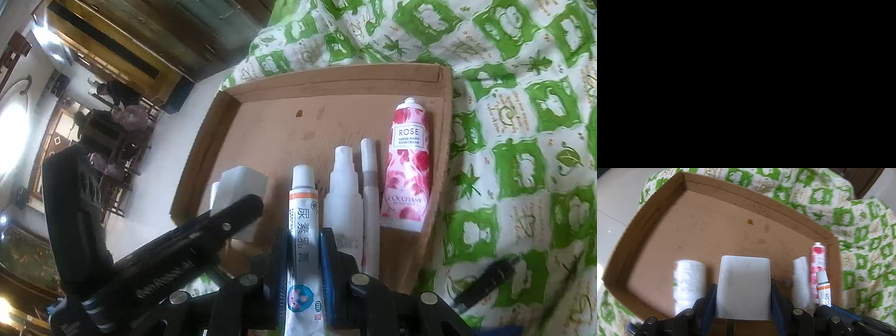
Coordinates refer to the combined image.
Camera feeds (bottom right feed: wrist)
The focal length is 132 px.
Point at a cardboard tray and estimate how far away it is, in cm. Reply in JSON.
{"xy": [649, 232], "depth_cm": 15.0}
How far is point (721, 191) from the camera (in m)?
0.195
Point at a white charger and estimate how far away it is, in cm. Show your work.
Pixel: (744, 285)
Opposite edges: (717, 286), (770, 290)
Apparent size = √((770 - 717)² + (290 - 286)²) = 53 px
Real size ≈ 4.4 cm
Distance from the camera = focal length × real size / apparent size = 132 × 4.4 / 53 = 11.0 cm
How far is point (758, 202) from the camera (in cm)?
19.8
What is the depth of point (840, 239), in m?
0.212
